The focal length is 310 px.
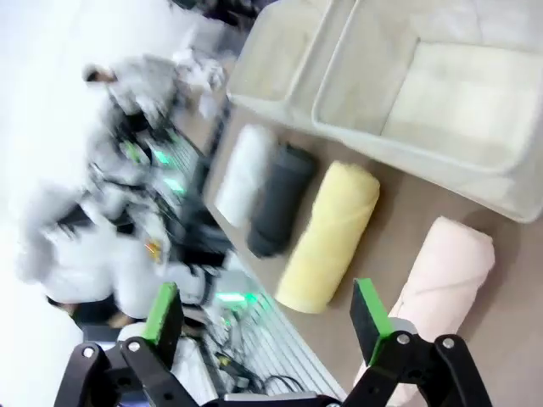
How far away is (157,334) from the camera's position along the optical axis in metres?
0.107

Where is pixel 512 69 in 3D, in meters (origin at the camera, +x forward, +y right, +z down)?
(0.260, 0.289, -0.168)

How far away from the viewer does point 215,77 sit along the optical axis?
205.2cm

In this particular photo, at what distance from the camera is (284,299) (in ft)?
1.433

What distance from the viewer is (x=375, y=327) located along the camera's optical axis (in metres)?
0.111

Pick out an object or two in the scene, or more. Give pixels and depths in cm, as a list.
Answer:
- pink towel [441,271]: 24.8 cm

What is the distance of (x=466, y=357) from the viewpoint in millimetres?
85

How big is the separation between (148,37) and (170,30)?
13.29 inches

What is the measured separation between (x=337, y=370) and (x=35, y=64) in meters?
4.530

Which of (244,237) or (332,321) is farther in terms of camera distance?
(244,237)

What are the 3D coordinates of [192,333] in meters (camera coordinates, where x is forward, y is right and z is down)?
(1.230, -0.347, 0.536)

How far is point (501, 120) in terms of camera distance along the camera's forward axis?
274 mm

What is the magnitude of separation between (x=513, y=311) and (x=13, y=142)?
4.745m

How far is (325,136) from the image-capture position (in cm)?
54.5

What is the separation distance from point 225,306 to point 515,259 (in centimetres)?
81.0

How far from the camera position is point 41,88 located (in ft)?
9.851

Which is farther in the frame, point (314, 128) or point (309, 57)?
point (314, 128)

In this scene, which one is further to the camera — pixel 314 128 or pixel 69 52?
pixel 69 52
